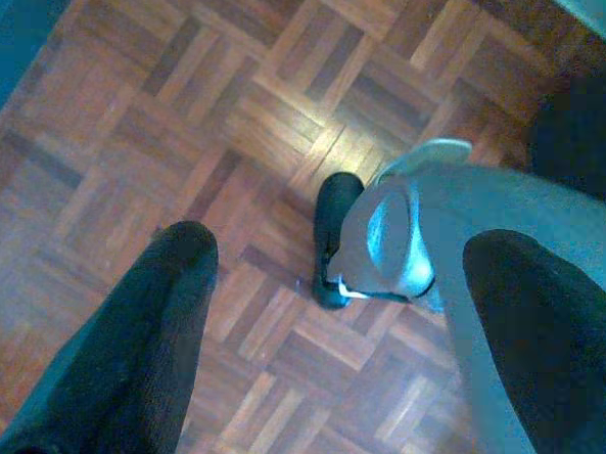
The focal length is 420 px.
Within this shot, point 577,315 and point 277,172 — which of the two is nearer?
point 577,315

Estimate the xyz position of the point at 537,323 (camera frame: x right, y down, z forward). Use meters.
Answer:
(0.042, 0.017, 0.073)

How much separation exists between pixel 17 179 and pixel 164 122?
0.718ft

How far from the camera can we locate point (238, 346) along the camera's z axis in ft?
2.032

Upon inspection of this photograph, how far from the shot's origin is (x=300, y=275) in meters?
0.613

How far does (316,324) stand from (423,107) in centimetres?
35.4

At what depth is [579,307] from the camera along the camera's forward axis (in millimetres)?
66

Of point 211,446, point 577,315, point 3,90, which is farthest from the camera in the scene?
point 211,446

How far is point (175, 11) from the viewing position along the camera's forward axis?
1.867ft

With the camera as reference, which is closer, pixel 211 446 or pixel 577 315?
pixel 577 315

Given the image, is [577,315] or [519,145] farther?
[519,145]

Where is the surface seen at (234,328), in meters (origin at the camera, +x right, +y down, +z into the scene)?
(-0.101, 0.150, 0.617)

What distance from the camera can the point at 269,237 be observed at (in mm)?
605

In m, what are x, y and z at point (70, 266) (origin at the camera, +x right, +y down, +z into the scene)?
(-0.333, 0.056, 0.600)

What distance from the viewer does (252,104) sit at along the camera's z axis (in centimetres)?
58.6

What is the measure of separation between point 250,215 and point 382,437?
0.402 metres

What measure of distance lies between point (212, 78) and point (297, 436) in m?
0.545

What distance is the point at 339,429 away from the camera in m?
0.642

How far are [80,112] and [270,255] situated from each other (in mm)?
329

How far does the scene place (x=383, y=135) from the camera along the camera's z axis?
596 millimetres

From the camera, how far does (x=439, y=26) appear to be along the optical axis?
1.914 feet

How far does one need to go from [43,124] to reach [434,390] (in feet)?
2.273

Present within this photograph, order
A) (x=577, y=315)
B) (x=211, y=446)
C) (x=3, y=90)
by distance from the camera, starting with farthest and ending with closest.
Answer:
(x=211, y=446), (x=3, y=90), (x=577, y=315)
